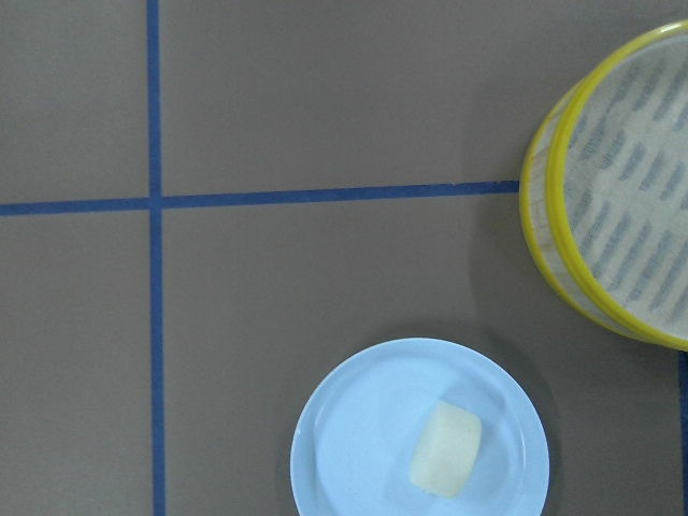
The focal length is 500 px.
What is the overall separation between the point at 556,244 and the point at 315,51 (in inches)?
9.23

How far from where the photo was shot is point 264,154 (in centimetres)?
39.5

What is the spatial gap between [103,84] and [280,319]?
238mm

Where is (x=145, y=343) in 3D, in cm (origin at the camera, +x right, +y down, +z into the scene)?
(-15.8, 6.6, 39.7)

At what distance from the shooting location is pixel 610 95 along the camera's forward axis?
355 mm

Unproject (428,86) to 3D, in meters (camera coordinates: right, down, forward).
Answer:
(0.066, -0.136, 0.390)

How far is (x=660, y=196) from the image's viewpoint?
13.96 inches

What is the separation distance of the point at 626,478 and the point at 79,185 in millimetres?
483

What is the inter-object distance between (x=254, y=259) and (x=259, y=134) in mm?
99

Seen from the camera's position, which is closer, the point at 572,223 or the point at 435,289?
the point at 572,223

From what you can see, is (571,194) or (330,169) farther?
(330,169)

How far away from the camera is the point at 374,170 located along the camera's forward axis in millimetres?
391

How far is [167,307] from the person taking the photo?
1.301 ft

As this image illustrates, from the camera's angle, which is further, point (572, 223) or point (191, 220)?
point (191, 220)

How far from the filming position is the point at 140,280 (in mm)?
398

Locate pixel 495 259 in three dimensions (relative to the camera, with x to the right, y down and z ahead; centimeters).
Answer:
(11.6, 0.0, 38.4)

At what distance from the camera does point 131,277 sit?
398mm

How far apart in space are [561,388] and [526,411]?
3.9 cm

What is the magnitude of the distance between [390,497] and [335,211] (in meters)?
0.224

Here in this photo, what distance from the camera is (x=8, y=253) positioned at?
1.321 feet

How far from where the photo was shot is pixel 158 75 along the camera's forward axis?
0.401 m
